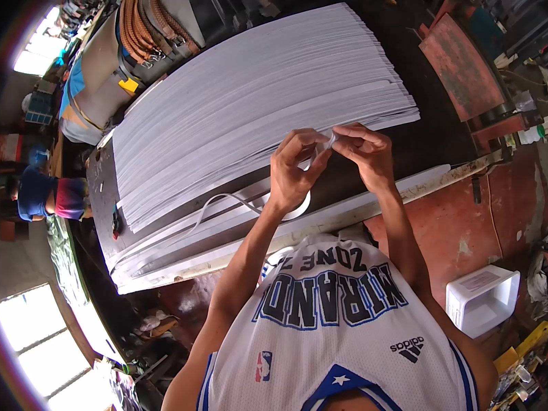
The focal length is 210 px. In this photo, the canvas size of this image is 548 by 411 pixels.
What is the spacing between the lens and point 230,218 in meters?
0.606

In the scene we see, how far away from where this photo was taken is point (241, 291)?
14.09 inches

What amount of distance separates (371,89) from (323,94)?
0.438ft

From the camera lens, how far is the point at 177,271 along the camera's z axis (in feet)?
2.192

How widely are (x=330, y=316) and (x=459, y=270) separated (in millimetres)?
1570

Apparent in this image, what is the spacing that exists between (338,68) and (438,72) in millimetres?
334

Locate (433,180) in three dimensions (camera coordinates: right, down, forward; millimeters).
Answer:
(432, -69, 454)

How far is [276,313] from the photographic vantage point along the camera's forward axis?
26.1 centimetres

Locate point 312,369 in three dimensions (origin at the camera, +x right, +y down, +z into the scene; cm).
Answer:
(3.3, 17.3, 16.9)

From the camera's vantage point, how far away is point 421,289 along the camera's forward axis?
0.977ft

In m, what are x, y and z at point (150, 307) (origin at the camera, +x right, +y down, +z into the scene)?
(-1.208, 0.935, 1.571)

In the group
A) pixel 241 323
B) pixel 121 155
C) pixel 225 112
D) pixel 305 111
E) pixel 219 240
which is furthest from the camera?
pixel 121 155

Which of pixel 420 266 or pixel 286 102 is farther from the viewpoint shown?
pixel 286 102

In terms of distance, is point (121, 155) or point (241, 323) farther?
point (121, 155)

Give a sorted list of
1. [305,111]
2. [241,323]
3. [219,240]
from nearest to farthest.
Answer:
1. [241,323]
2. [305,111]
3. [219,240]

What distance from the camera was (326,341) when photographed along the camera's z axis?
0.200 metres

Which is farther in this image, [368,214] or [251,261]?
[368,214]

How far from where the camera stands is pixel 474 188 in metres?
0.511

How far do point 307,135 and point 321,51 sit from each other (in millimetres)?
412

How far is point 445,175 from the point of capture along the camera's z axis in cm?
43.8

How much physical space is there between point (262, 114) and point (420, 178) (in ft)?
1.524

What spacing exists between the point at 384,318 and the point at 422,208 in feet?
4.102

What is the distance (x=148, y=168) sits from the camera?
0.655m
